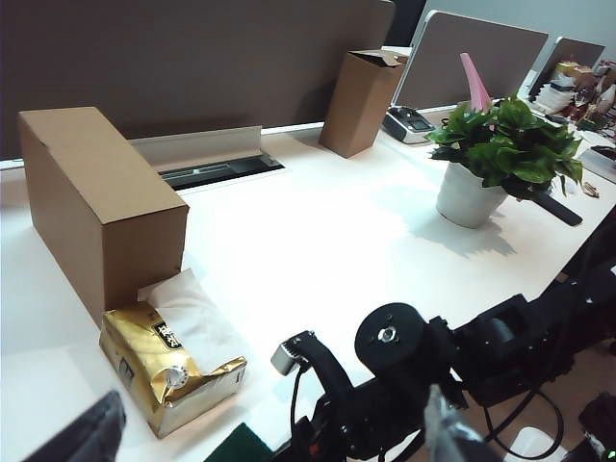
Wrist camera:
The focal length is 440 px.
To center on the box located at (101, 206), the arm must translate left.
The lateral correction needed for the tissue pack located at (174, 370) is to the left.
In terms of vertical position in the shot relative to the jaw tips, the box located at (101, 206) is further up.
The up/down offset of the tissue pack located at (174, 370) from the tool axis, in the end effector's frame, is 25.2 cm down.
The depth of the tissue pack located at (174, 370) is 43.6 cm.
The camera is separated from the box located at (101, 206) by 42.9 cm.
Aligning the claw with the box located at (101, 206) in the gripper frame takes 20.4 cm left and 10.7 cm down.
